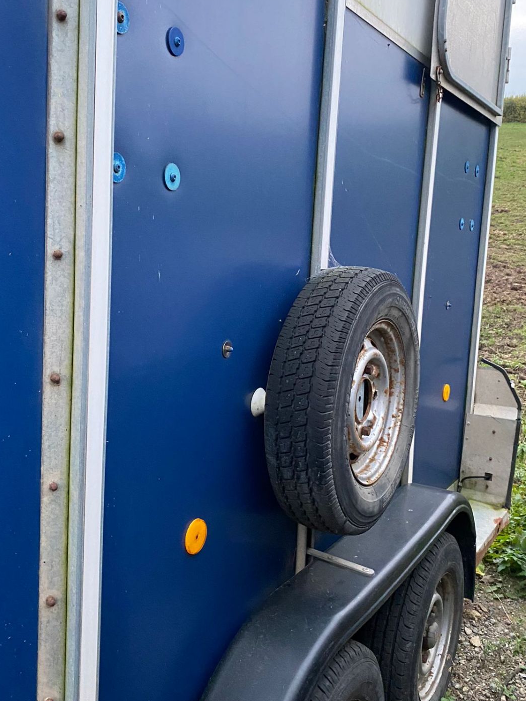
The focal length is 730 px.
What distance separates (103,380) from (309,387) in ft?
1.89

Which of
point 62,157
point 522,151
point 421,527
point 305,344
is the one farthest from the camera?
point 522,151

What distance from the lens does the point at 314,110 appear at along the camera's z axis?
186 centimetres

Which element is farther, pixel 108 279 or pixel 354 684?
pixel 354 684

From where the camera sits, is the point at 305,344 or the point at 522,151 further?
the point at 522,151

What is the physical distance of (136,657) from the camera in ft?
4.58

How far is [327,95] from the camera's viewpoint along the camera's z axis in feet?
6.18

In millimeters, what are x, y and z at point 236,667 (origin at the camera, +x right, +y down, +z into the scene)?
(-58, 710, 1644)

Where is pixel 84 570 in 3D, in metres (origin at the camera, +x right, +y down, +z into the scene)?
(-0.30, 0.37, 1.22)

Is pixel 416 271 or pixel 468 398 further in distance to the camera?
pixel 468 398

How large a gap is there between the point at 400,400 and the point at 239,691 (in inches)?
36.5

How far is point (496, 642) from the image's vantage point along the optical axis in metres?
3.41

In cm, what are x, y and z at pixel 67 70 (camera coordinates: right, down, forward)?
(-30, -43, 111)

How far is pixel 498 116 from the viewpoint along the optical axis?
11.5 ft

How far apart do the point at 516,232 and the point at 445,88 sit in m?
15.3

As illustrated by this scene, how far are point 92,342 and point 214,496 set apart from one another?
1.88 feet

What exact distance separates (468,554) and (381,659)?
78cm

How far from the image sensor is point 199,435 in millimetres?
1527

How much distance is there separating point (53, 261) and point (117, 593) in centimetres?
62

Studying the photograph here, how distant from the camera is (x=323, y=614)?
5.98 feet

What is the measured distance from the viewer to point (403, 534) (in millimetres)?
2327

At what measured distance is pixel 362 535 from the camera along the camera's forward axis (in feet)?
7.52

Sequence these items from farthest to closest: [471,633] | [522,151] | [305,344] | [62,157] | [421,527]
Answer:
[522,151]
[471,633]
[421,527]
[305,344]
[62,157]
